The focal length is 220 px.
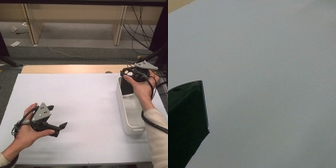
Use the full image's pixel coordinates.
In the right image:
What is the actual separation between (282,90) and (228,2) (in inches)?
9.08

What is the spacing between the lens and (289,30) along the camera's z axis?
30.8cm

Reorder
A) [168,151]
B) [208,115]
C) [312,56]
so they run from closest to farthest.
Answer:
[168,151] → [208,115] → [312,56]

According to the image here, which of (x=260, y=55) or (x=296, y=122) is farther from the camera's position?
(x=260, y=55)

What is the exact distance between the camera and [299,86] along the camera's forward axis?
0.771 ft

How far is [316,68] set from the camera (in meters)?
0.249

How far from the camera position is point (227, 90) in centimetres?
24.9

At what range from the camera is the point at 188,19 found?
368 millimetres

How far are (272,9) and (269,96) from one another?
0.183 meters

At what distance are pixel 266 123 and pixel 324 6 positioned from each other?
233mm

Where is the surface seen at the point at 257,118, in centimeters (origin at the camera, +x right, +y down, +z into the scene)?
(0.7, 3.4, 21.7)

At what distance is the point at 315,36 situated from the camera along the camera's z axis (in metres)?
0.289

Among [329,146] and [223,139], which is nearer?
[329,146]

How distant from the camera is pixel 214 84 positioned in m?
0.260

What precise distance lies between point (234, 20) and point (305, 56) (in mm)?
141

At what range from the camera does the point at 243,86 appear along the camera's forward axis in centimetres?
24.9

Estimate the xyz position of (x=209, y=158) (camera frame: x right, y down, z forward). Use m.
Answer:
(-0.035, 0.064, 0.200)

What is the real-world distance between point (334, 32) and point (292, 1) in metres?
0.112

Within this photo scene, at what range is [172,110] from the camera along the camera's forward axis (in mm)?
76

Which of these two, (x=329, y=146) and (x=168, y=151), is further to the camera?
(x=329, y=146)

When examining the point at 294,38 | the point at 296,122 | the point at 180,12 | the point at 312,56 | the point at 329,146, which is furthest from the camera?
the point at 180,12

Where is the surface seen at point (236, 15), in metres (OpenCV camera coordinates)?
(-0.025, -0.112, 0.357)

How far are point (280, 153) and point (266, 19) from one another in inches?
8.58
